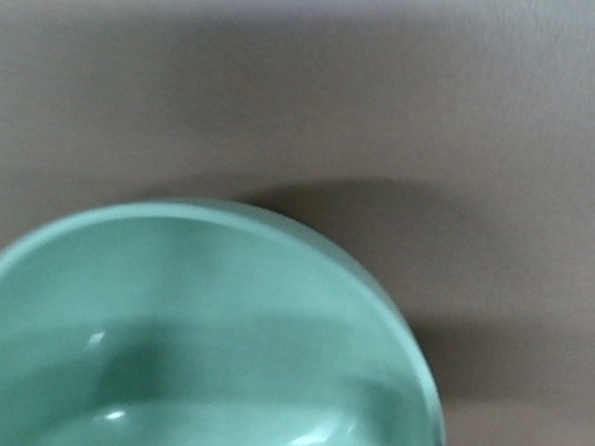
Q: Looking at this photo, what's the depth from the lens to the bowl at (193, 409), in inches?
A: 8.5
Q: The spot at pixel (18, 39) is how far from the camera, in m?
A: 0.194
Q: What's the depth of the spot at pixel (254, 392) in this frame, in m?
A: 0.211
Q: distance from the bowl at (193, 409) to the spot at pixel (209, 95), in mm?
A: 112
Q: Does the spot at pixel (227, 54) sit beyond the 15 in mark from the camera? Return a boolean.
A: false
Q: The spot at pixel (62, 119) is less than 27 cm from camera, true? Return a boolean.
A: true
